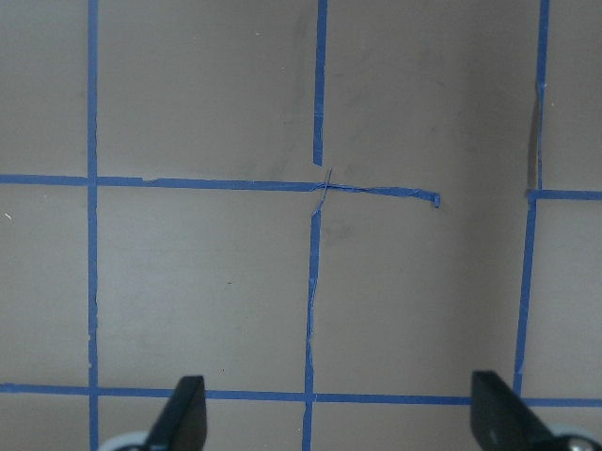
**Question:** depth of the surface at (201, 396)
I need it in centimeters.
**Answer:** around 14.1 centimeters

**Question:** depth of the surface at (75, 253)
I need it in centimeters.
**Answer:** around 47.9 centimeters

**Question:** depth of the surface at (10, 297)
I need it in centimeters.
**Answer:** around 48.2 centimeters

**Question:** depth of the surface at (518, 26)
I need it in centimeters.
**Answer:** around 46.3 centimeters

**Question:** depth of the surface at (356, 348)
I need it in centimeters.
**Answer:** around 49.1 centimeters

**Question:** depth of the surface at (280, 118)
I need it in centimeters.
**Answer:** around 46.9 centimeters

